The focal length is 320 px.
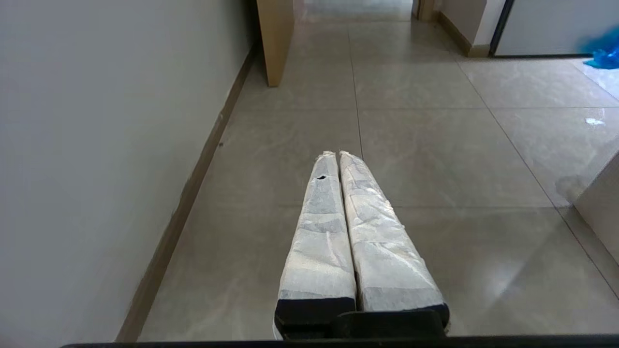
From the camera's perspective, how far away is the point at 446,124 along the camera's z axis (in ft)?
4.461

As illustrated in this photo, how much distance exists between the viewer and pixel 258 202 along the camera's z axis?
1.063m

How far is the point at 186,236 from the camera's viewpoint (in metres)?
0.973

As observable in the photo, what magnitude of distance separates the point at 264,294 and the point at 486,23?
1820mm

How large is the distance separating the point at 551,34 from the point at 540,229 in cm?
134.6

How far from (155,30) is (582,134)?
160.8 centimetres

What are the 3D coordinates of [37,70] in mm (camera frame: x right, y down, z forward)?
(-439, -178, 506)

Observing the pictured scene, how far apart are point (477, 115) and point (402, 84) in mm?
406

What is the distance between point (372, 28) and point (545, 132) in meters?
1.395

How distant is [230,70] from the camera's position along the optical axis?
150.2cm

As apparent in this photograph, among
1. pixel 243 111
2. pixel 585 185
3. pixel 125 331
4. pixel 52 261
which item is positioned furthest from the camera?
pixel 243 111

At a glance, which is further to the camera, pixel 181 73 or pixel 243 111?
pixel 243 111

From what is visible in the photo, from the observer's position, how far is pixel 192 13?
3.529ft

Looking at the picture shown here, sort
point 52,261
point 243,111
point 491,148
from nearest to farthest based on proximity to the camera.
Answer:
point 52,261 → point 491,148 → point 243,111

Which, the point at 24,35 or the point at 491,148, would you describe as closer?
the point at 24,35

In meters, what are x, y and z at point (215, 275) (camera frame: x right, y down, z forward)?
(-0.259, 0.266, 0.872)

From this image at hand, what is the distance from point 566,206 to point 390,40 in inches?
58.13

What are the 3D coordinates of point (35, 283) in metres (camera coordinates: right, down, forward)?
(-0.447, 0.169, 0.511)

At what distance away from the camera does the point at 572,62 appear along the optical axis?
5.685ft

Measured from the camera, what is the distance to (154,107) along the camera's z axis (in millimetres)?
847

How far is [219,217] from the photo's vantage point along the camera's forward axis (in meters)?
1.022

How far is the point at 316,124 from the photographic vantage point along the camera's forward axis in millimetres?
1387

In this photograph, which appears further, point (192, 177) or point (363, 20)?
point (363, 20)
